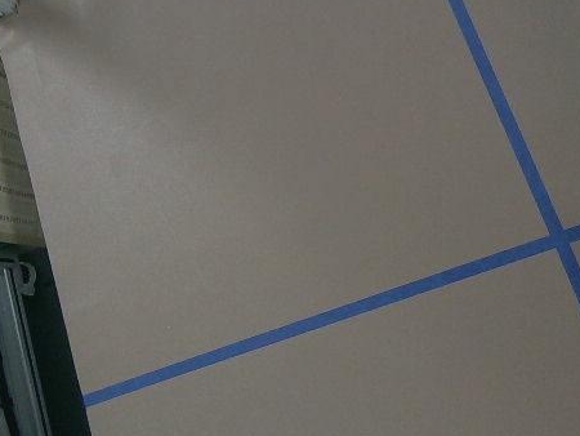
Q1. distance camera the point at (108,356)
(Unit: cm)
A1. Its depth is about 50.2cm.

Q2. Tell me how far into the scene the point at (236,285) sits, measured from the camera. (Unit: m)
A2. It's 0.482m away.

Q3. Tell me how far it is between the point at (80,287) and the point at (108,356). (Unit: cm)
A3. approx 6.4cm

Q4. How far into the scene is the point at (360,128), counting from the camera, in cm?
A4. Roughly 47.3cm from the viewpoint.

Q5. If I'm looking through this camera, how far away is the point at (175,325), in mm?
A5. Close to 491mm.

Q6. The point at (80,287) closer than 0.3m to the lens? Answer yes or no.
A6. no

